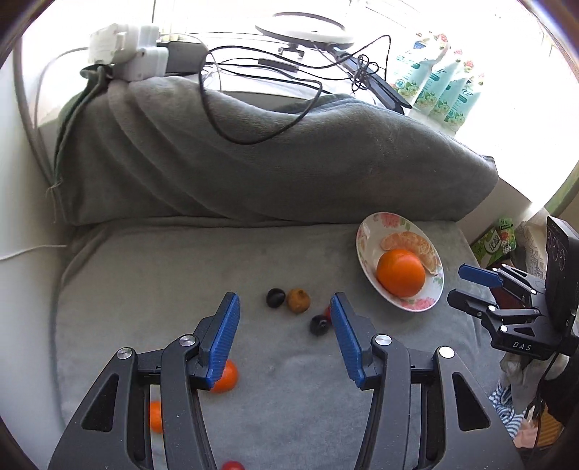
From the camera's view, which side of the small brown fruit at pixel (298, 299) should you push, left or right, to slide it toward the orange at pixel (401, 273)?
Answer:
left
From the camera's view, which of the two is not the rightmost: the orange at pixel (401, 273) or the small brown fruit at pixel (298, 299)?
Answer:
the small brown fruit
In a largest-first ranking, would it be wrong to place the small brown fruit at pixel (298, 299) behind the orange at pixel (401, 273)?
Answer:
no
